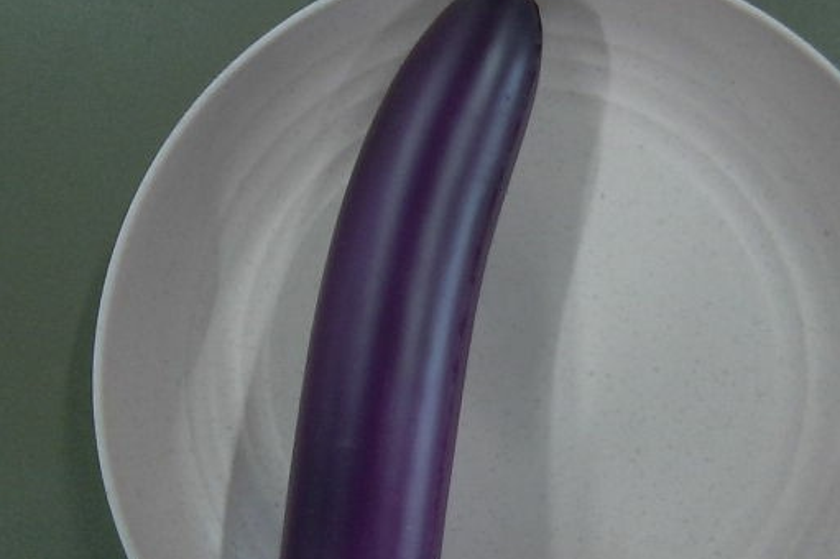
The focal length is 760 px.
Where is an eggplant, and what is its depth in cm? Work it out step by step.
Pixel: (415, 354)
Opposite edges: (318, 302), (470, 331)
Size in pixels = sqrt((470 - 318)^2 + (331 - 302)^2) = 155 px
True size: about 3.9 cm
Distance = focal length * true size / size in pixels = 760 * 3.9 / 155 = 19.1 cm
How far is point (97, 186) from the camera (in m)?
0.242
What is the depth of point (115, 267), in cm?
20.5
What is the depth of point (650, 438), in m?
0.217
